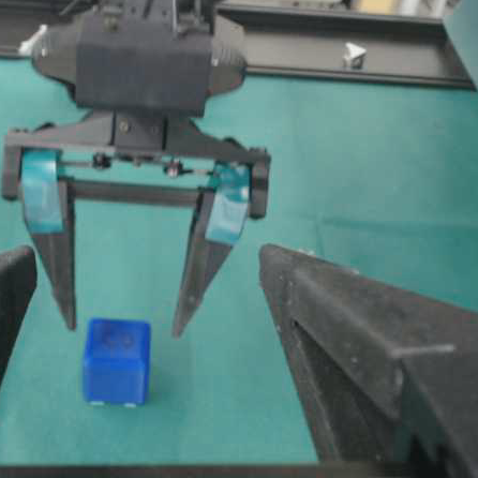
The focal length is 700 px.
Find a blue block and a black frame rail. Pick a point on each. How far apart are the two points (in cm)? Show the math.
Blue block: at (116, 363), depth ≈ 40.7 cm
Black frame rail: at (333, 65), depth ≈ 77.6 cm
Offset in the image plane ≈ 34.2 cm
Depth offset = 77.6 - 40.7 = 36.9 cm
Total distance = √(offset in the image plane² + depth offset²) = √(34.2² + 36.9²) = 50.3 cm
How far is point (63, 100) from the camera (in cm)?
69.0
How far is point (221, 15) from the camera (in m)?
0.838
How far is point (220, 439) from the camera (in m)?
0.427
